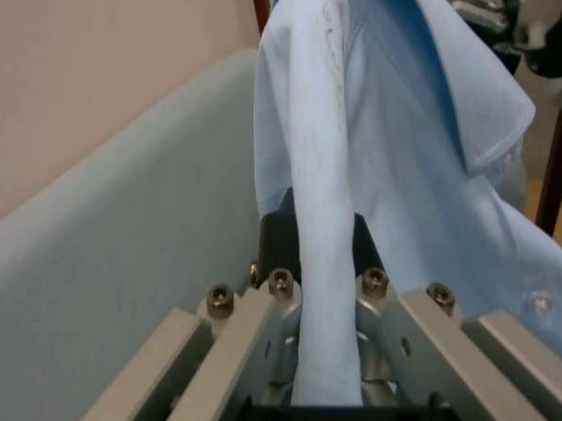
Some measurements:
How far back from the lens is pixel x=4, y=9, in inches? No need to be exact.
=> About 18 in
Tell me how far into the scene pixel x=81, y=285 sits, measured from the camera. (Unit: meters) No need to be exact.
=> About 0.50 m
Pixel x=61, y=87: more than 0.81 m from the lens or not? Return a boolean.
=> False
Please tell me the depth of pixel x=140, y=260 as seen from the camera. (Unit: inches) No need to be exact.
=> About 23 in
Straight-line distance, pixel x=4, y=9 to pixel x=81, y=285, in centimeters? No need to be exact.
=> About 34 cm
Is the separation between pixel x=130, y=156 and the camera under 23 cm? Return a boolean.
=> False
